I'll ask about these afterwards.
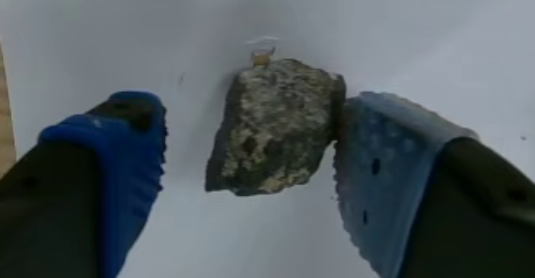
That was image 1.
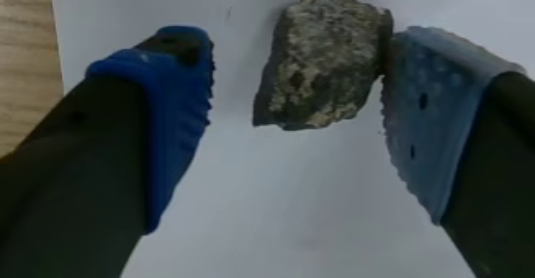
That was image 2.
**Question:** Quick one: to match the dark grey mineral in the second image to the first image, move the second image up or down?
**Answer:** Down

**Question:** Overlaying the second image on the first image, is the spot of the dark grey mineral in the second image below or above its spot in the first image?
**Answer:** Above

